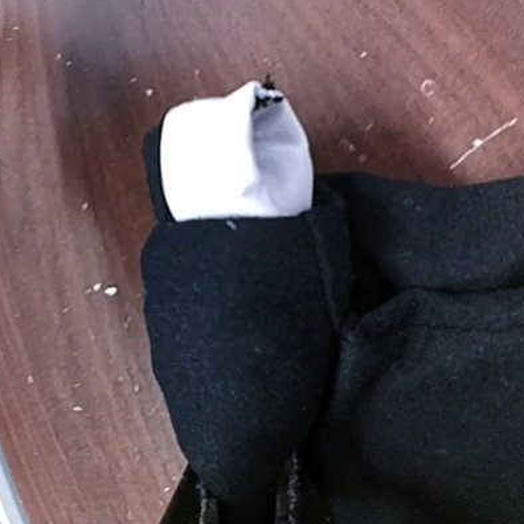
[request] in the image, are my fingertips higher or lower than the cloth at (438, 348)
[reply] Lower.
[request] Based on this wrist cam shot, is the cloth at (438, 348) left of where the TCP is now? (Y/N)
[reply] N.
